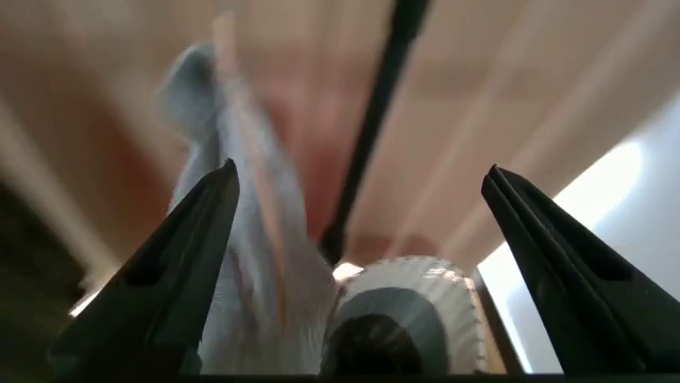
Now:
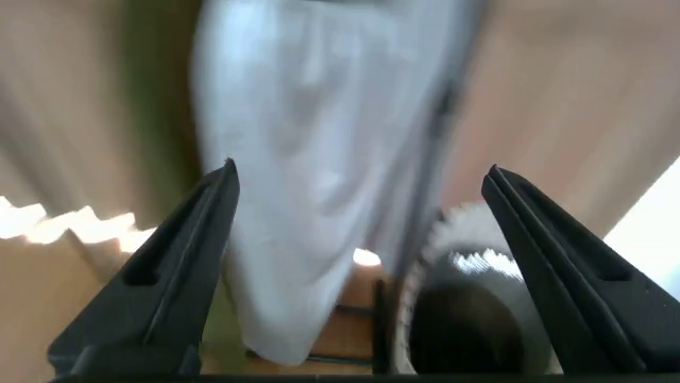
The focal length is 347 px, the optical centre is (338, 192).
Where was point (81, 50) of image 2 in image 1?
out of view
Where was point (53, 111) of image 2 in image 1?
out of view
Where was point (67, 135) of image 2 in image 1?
out of view
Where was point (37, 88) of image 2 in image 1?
out of view
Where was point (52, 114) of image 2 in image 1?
out of view
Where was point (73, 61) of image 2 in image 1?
out of view
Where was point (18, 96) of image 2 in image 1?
out of view
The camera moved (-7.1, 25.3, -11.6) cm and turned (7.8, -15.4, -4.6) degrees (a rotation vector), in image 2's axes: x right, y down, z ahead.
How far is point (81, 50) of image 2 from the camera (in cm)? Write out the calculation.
In image 1: out of view, so can't triangulate
Depth ≈ 68.1 cm
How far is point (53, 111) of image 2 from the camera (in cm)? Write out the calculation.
In image 1: out of view, so can't triangulate
Depth ≈ 78.5 cm
